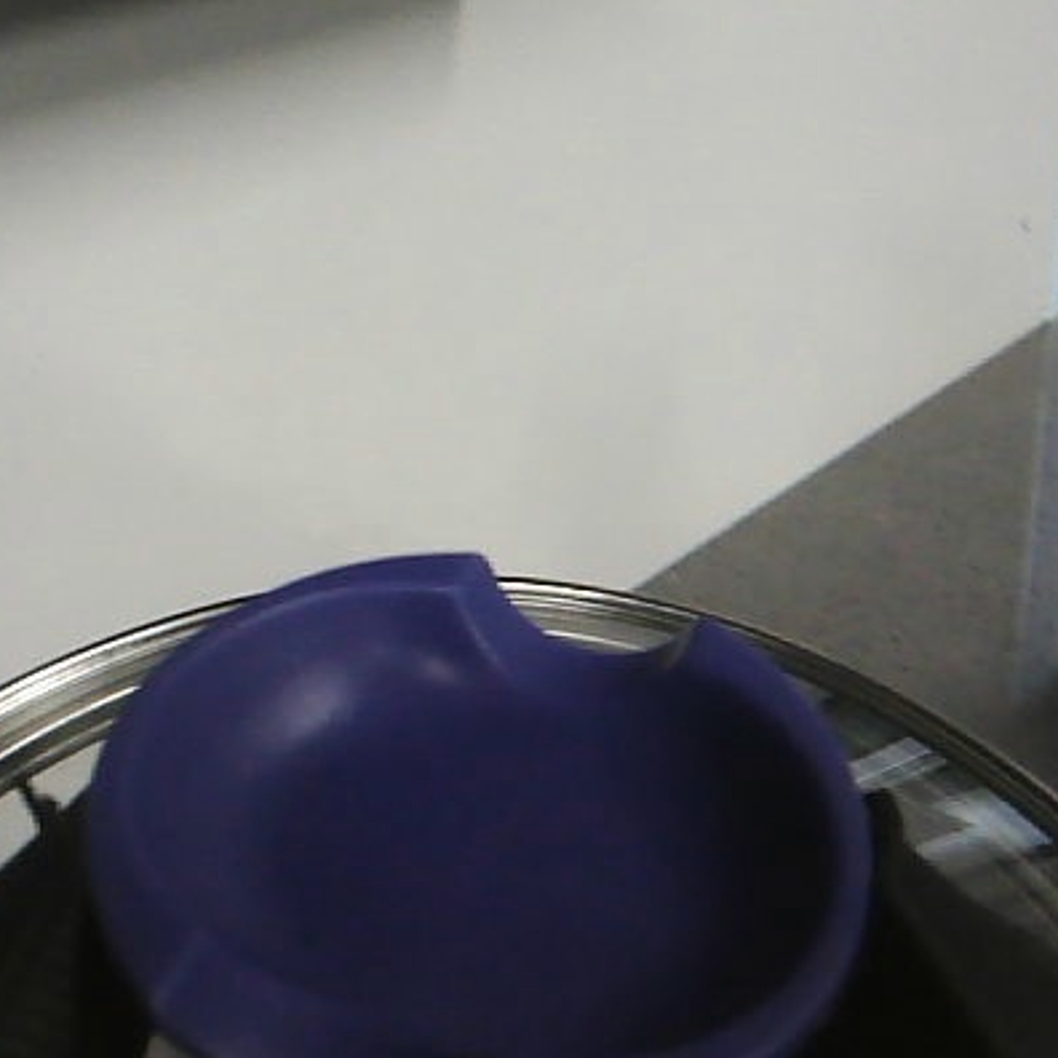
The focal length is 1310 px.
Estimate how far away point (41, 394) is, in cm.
37.0
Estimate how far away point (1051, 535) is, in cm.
57.2
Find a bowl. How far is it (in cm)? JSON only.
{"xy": [484, 885], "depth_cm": 10.9}
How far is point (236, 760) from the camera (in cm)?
11.3
